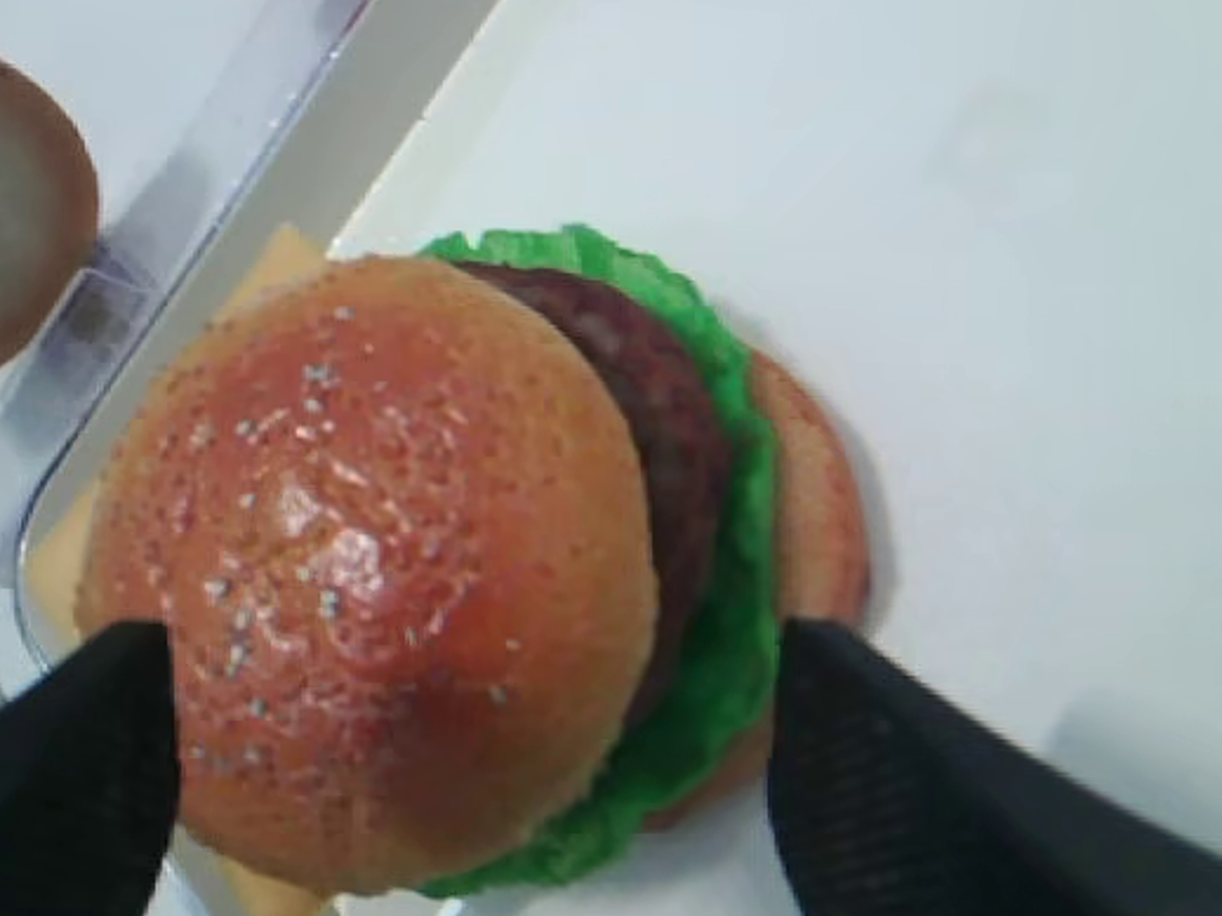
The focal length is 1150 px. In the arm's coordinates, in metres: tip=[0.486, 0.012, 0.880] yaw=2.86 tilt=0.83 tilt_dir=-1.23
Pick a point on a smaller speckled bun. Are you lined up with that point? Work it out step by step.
Smaller speckled bun: pixel (370, 500)
Going straight down, the gripper lands at: (540, 700)
Offset right in the picture ~ -0.014 m
Offset up in the picture ~ 0.022 m
Picture right, in the arm's axes = (cos(yaw), sin(yaw)) = (cos(2.86), sin(2.86)) = (-0.961, 0.278)
Picture up, in the arm's axes = (-sin(yaw), cos(yaw)) = (-0.278, -0.961)
Move = offset right * picture right + offset up * picture up = -0.014 * (-0.961, 0.278) + 0.022 * (-0.278, -0.961) = (0.007, -0.025) m
Goal = tip + move = (0.486, 0.012) + (0.007, -0.025) = (0.493, -0.013) m
Length of the move = sqrt(0.007**2 + (-0.025)**2) = 0.026 m
Lined up (within 0.02 m)? 0.026 >= 0.02, so no
